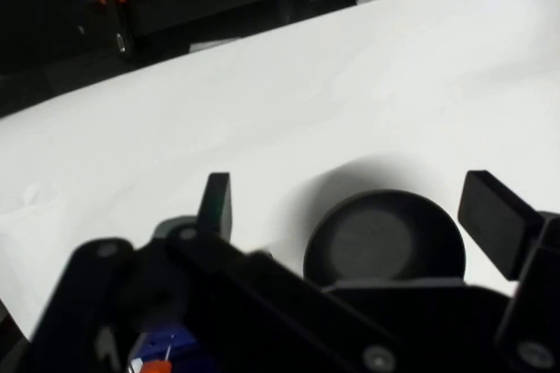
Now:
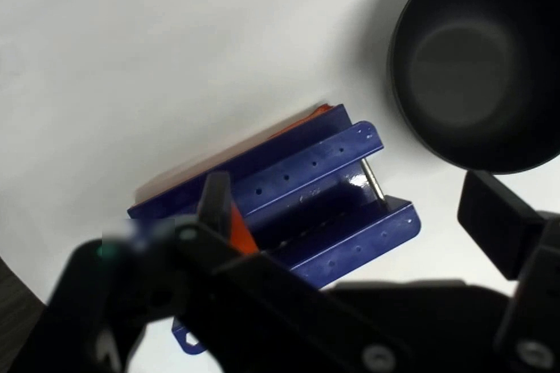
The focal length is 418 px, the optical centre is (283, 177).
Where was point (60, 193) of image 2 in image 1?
hidden
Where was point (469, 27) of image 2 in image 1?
[393, 221]
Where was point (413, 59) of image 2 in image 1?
[345, 239]
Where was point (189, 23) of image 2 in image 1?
[179, 187]
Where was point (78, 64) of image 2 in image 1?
[93, 206]
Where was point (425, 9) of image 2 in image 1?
[358, 208]
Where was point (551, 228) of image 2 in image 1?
on the gripper
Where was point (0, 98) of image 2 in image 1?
[35, 223]
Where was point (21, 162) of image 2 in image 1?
[45, 269]
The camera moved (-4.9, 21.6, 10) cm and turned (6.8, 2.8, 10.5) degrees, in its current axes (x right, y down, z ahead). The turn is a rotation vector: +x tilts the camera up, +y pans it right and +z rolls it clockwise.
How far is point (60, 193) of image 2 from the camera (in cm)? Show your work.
Same point in image 1: hidden, so can't triangulate
Estimated depth ≈ 33.7 cm
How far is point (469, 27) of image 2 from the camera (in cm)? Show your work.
Same point in image 1: (393, 221)
Lens distortion: small
Without the rotation = (393, 221) rotated by (-6.8, -2.8, -10.5) degrees = (384, 252)
Shift in y = 252 − 27 = 225 px
Pixels from centre = 252 − 177 = 75 px
Depth = (focal length × move down − pixels from centre × move ahead) / shift = (418 × 21.6 − 75 × 10) / 225 = (9028.8 − 750) / 225 = 8278.8 / 225 = 36.8 cm
